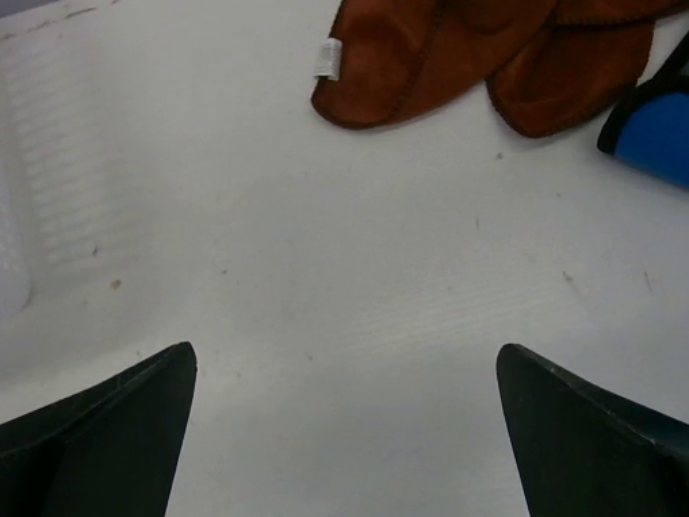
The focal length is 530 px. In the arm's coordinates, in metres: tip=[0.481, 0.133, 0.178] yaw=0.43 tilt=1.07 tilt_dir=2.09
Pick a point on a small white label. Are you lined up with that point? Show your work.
Small white label: pixel (332, 49)
Going straight down, the gripper lands at: (392, 375)
Offset right in the image ≈ -0.032 m
Offset up in the image ≈ 0.195 m
Image right, in the arm's axes = (cos(yaw), sin(yaw)) = (cos(0.43), sin(0.43)) = (0.909, 0.417)
Image up, in the arm's axes = (-sin(yaw), cos(yaw)) = (-0.417, 0.909)
Move = offset right · image right + offset up · image up = -0.032 · (0.909, 0.417) + 0.195 · (-0.417, 0.909) = (-0.110, 0.164) m
Target = tip + move = (0.481, 0.133) + (-0.110, 0.164) = (0.371, 0.297) m
Length of the move = √((-0.110)² + 0.164²) = 0.197 m
Lined up (within 0.02 m)? 0.197 ≥ 0.02, so no
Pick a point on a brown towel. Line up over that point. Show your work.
Brown towel: pixel (425, 29)
Going straight down, the gripper lands at: (392, 375)
Offset right in the image ≈ 0.025 m
Offset up in the image ≈ 0.203 m
Image right, in the arm's axes = (cos(yaw), sin(yaw)) = (cos(0.43), sin(0.43)) = (0.909, 0.417)
Image up, in the arm's axes = (-sin(yaw), cos(yaw)) = (-0.417, 0.909)
Move = offset right · image right + offset up · image up = 0.025 · (0.909, 0.417) + 0.203 · (-0.417, 0.909) = (-0.062, 0.195) m
Target = tip + move = (0.481, 0.133) + (-0.062, 0.195) = (0.419, 0.328) m
Length of the move = √((-0.062)² + 0.195²) = 0.205 m
Lined up already (within 0.02 m)? 0.205 ≥ 0.02, so no
